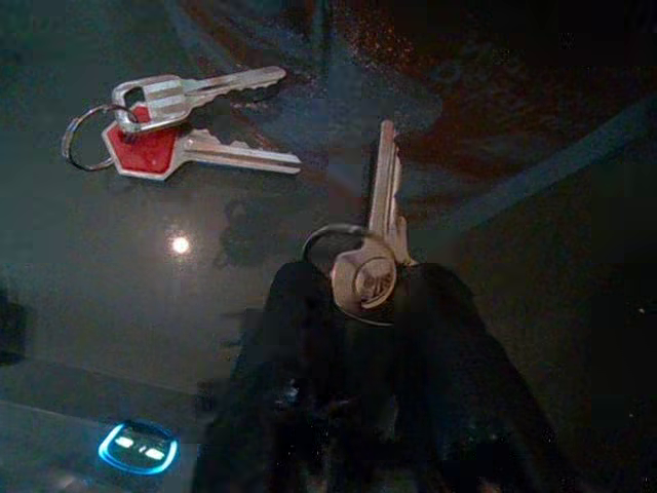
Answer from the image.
Where along the depth axis is the point at (142, 96), counting from the camera?
~114mm

From this vantage point, how far off is the point at (230, 186)?
~126mm

Give me the depth of the point at (237, 189).
~126mm

